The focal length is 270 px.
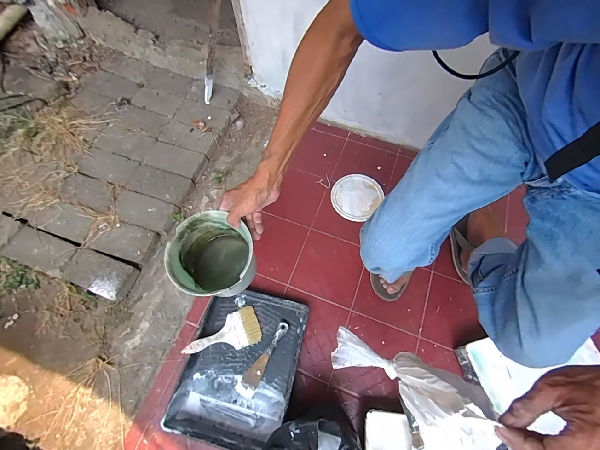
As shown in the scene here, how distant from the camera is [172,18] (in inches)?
46.36

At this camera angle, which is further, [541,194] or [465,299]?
[465,299]

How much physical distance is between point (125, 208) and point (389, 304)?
90.5 centimetres

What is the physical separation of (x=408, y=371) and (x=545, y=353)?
235mm

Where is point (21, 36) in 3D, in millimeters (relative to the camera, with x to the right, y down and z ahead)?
(-1156, -785, 1114)

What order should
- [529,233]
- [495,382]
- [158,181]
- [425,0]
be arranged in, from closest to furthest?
1. [425,0]
2. [529,233]
3. [495,382]
4. [158,181]

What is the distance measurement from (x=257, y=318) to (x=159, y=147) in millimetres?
726

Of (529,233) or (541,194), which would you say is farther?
(529,233)

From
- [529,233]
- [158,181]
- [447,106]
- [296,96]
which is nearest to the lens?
[296,96]

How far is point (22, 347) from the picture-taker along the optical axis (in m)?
0.779

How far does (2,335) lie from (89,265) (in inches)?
12.20

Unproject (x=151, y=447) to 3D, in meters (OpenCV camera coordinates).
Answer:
(-0.372, 0.557, 0.670)

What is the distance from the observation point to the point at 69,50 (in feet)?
3.838

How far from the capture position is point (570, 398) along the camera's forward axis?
0.248 meters

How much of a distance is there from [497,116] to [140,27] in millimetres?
1378

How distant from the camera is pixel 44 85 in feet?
3.474

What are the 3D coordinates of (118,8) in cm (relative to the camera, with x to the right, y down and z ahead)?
(-80.4, -96.1, 119.0)

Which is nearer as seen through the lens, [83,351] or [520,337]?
[520,337]

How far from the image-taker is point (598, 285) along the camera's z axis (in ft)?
1.297

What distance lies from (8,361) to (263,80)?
1195mm

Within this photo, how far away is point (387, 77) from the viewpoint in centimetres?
83.8

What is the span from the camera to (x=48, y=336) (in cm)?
78.6

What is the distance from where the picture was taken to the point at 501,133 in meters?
0.375
